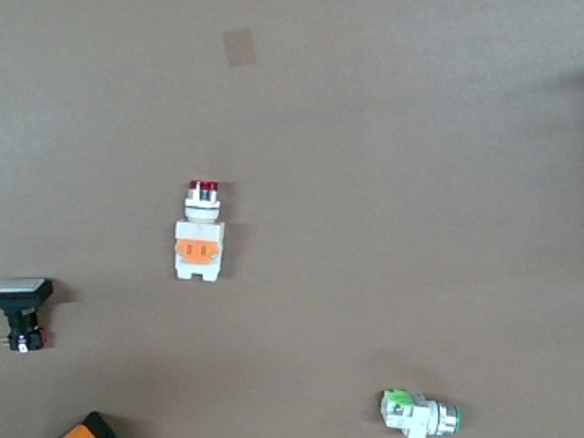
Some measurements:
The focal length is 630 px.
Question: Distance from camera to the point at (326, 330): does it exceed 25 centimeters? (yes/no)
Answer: Yes

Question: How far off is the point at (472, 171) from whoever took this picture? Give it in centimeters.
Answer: 53.3 centimeters

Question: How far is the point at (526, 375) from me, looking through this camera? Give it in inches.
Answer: 21.7 inches

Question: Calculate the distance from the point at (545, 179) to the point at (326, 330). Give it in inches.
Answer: 8.9 inches

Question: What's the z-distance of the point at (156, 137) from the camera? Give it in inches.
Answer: 21.1 inches

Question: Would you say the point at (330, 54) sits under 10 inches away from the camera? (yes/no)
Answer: No

